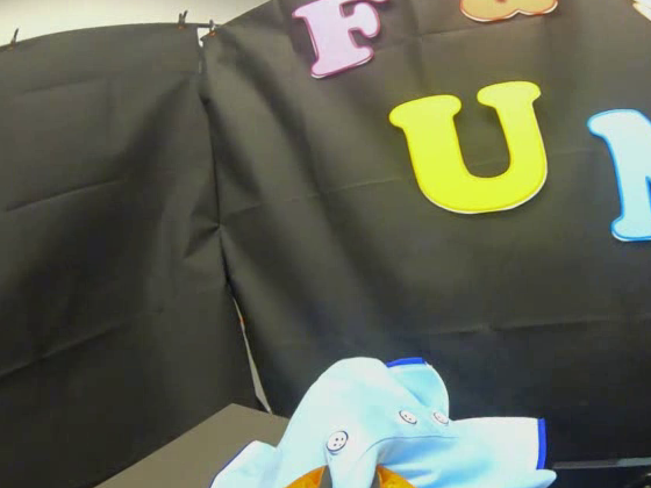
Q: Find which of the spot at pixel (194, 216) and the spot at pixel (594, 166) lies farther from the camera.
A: The spot at pixel (194, 216)
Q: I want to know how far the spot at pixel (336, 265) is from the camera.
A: Approx. 88.0 cm
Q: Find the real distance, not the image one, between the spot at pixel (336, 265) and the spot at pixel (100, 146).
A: Approx. 67.7 cm
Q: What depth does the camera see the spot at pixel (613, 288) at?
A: Approx. 57.8 cm
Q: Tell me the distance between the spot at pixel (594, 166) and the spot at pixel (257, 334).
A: Approx. 89.0 cm
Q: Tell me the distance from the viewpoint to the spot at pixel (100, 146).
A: Approx. 78.7 cm
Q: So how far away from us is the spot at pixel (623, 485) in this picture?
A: Approx. 18.1 cm
